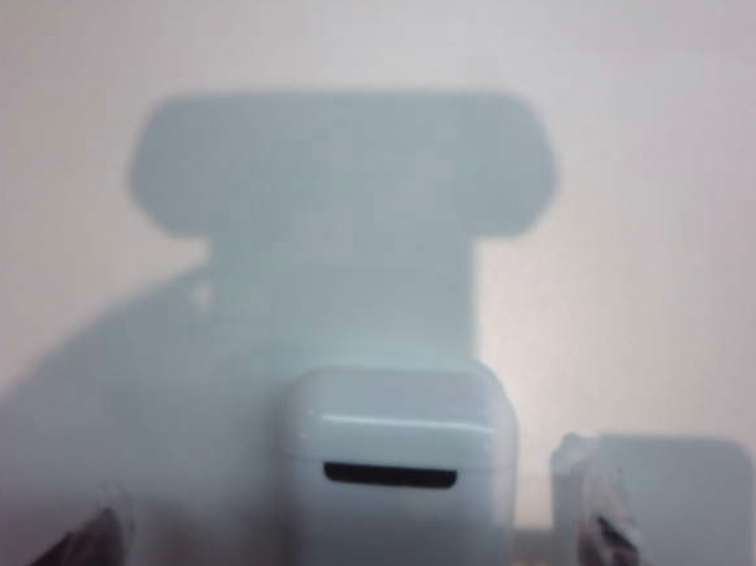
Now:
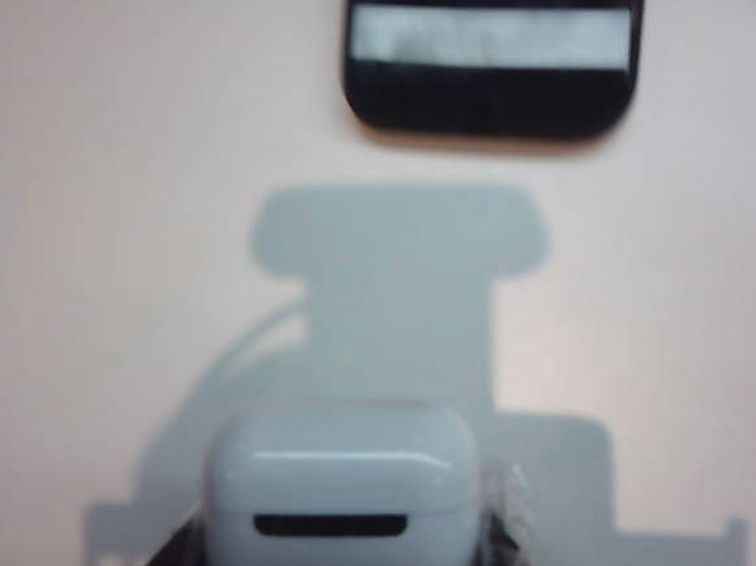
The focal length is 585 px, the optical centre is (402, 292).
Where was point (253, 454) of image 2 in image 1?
moved
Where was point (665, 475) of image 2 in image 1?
[608, 352]
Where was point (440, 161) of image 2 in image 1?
out of view
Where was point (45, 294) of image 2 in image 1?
out of view
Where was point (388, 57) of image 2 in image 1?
out of view
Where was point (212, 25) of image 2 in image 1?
out of view
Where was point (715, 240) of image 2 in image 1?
[673, 18]
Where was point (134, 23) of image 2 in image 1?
out of view
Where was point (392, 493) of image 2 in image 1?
moved
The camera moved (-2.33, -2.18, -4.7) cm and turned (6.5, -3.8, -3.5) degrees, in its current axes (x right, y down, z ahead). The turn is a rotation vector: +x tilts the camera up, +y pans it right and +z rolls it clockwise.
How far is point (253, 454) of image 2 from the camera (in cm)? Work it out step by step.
In image 1: it moved, so can't triangulate
Depth ≈ 8.5 cm
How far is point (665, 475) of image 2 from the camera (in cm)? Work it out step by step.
In image 1: (608, 352)
Lens distortion: small
With the camera's turn undone = (608, 352) rotated by (-6.5, 3.8, 3.5) degrees = (651, 437)
Parallax in y = 437 - 475 = -38 px
Pixels from centre = 437 - 292 = 145 px
Depth = (focal length · move down - pixels from centre · move ahead) / parallax = (585 · (-2.18) - 145 · (-4.7)) / (-38) = (-1275.3 - (-681.5)) / (-38) = -593.8 / (-38) = 15.6 cm
